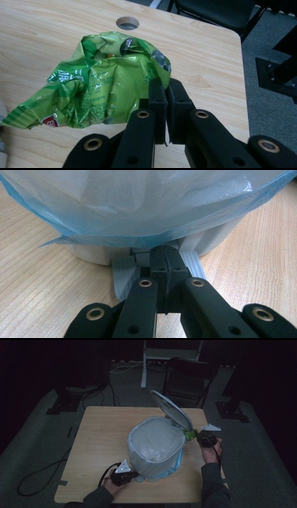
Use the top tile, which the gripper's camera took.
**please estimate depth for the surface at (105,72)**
Roughly 9.9cm

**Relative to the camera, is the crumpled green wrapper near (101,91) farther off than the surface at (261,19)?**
No

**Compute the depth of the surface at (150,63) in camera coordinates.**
Roughly 11.1cm

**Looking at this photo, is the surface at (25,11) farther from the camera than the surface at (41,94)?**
Yes

